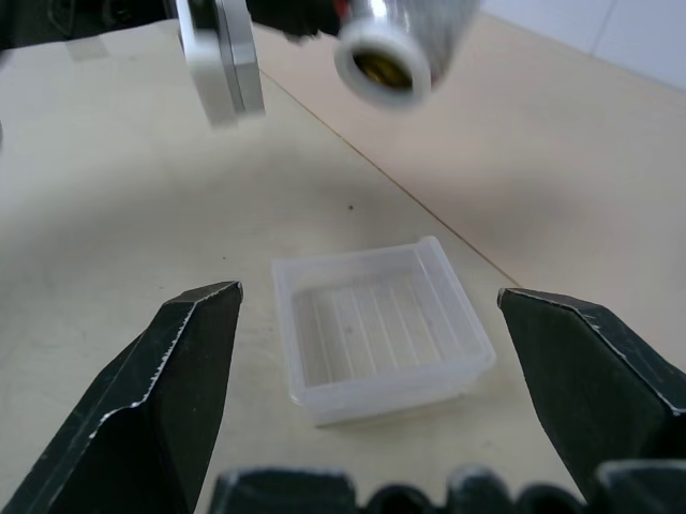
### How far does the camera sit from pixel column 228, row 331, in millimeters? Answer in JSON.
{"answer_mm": 95}

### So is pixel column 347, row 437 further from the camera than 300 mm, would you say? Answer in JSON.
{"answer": false}

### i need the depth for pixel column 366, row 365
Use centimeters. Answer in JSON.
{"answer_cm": 25.2}

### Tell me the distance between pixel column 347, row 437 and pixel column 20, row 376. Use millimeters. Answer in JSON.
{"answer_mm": 193}

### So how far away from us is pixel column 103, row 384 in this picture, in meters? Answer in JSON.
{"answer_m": 0.061}

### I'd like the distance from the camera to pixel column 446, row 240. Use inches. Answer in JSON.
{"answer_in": 13.0}

